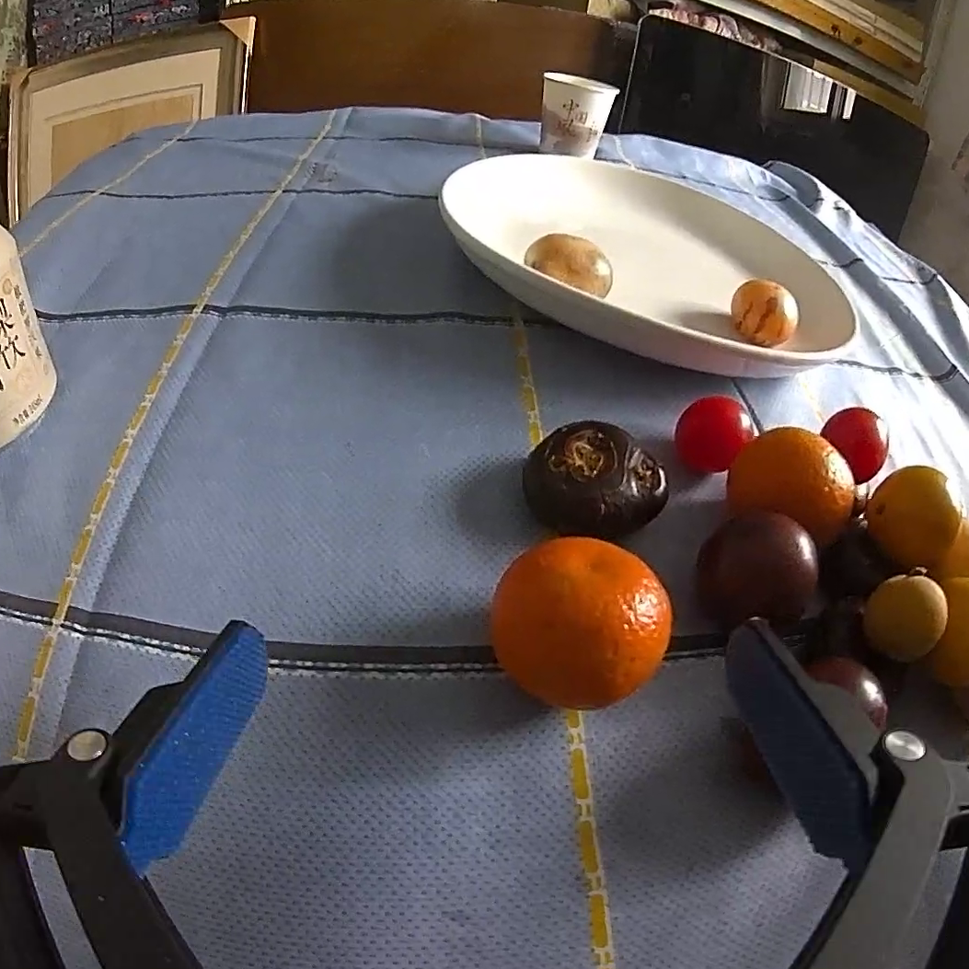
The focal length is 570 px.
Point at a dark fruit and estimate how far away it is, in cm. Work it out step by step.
Pixel: (587, 480)
Opposite edges: (545, 438), (636, 529)
Span in the image = sqrt((636 - 545)^2 + (529 - 438)^2) = 129 px
True span ≈ 4.3 cm
Depth = focal length * true span / span in the image = 570 * 4.3 / 129 = 19.0 cm
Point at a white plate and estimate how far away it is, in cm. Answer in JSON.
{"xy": [679, 248], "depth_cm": 36.2}
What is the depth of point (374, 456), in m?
0.199
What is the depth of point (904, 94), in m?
1.093
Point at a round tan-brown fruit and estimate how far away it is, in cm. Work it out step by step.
Pixel: (572, 260)
Opposite edges: (534, 242), (612, 278)
Span in the image = sqrt((612 - 534)^2 + (278 - 242)^2) = 86 px
True span ≈ 4.1 cm
Depth = focal length * true span / span in the image = 570 * 4.1 / 86 = 27.2 cm
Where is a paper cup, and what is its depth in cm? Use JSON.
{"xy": [577, 107], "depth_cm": 43.7}
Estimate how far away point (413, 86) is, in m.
1.064
